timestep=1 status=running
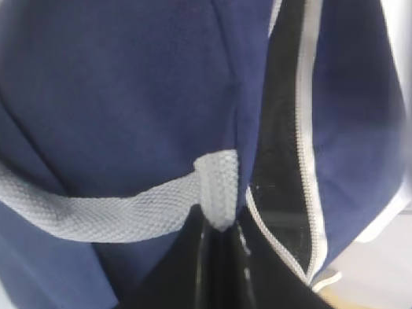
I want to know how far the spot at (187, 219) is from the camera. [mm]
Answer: 107 mm
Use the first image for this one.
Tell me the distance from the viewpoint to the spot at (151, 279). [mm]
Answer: 79 mm
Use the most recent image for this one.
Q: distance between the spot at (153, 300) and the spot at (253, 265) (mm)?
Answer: 23 mm
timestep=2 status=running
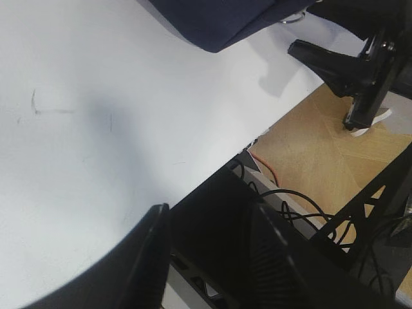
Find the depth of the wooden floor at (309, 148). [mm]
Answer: 1418 mm
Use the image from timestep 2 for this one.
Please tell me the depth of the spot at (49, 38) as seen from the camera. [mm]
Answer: 278 mm
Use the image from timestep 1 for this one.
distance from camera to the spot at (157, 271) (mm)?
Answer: 82 mm
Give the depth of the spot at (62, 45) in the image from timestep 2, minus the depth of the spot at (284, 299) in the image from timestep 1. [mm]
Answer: 211 mm
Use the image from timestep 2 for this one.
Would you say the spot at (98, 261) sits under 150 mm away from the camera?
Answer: No
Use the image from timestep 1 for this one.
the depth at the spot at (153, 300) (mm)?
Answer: 72 mm
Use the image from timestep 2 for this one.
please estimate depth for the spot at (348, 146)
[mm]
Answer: 1501 mm
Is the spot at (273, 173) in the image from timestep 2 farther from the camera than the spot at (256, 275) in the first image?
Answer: Yes
